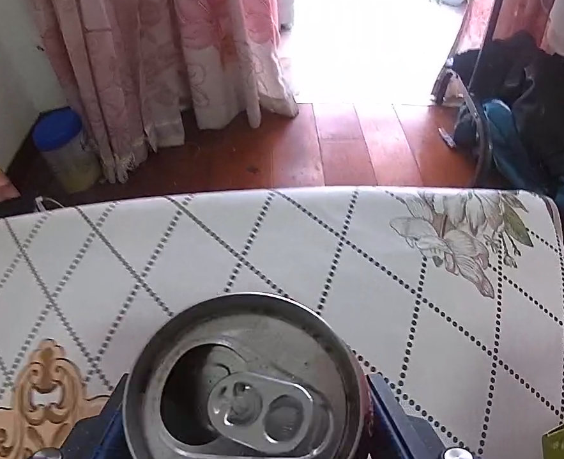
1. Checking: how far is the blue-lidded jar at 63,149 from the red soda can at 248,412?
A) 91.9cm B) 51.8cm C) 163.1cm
A
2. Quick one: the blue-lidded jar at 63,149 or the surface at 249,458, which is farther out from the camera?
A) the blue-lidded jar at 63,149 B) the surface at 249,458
A
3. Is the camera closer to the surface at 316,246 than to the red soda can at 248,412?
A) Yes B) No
B
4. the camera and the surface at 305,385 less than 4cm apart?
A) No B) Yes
A
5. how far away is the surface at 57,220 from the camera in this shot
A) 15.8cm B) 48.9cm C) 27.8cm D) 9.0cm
C
